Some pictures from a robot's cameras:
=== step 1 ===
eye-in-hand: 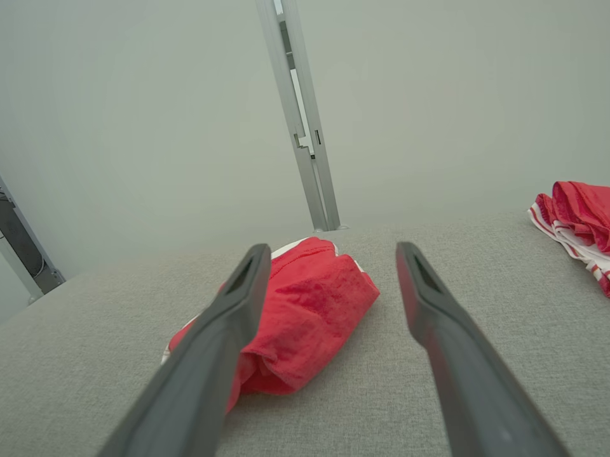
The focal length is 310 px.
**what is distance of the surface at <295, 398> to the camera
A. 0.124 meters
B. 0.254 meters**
B. 0.254 meters

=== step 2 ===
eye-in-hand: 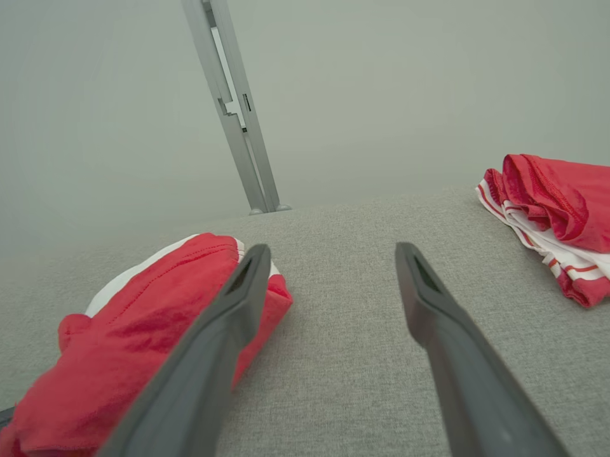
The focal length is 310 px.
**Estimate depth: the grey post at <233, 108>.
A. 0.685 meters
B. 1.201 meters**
A. 0.685 meters

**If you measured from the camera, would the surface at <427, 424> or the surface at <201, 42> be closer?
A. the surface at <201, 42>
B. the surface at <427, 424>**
B. the surface at <427, 424>

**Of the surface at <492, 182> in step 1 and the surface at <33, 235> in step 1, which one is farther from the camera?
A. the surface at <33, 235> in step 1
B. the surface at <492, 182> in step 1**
A. the surface at <33, 235> in step 1

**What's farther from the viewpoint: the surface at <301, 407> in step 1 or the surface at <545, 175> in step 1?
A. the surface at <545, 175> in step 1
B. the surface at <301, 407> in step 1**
A. the surface at <545, 175> in step 1

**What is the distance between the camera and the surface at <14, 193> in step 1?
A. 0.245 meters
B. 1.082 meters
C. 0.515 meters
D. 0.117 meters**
B. 1.082 meters

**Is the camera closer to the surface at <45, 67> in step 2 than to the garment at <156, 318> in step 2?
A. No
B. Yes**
A. No

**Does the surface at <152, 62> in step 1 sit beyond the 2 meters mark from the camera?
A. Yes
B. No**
B. No

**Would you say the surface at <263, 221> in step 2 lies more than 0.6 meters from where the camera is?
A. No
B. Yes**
A. No

